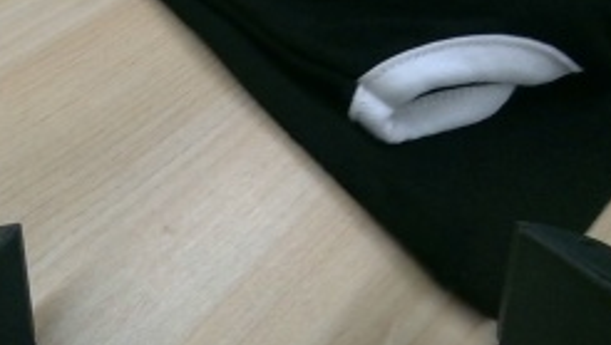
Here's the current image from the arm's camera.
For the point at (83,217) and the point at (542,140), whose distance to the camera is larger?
the point at (542,140)
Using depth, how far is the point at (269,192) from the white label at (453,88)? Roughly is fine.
0.05 m
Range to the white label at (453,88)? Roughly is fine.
0.14 m
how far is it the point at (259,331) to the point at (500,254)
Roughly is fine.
0.05 m
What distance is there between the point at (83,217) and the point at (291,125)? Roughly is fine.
0.05 m
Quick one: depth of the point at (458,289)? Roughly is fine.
0.12 m
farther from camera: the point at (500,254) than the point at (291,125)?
nope
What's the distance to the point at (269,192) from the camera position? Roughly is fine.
0.13 m
